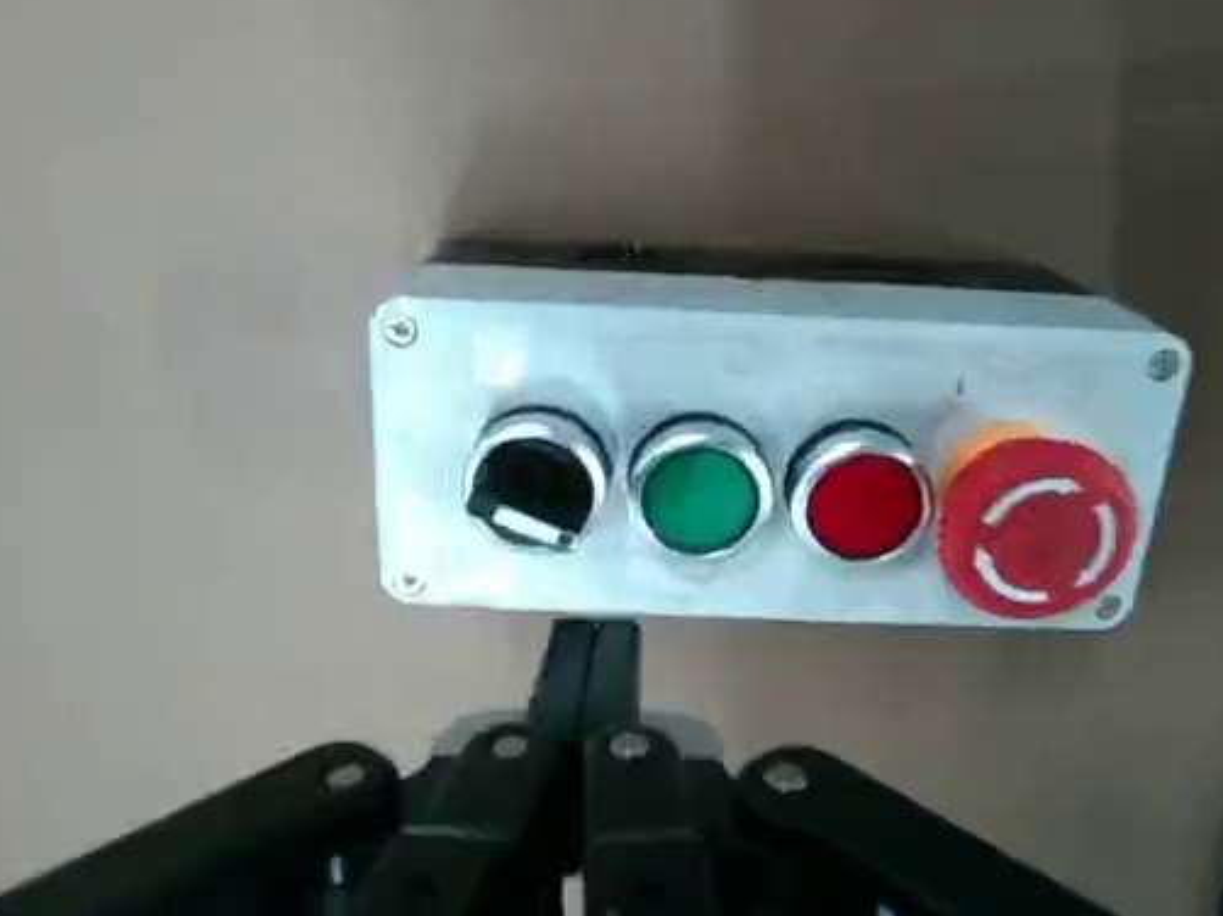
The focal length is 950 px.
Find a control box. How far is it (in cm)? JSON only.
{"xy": [622, 434], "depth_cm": 19.6}
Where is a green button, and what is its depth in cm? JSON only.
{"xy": [697, 495], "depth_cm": 19.1}
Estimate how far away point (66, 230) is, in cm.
24.8
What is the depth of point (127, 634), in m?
0.29
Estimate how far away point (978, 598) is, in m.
0.19
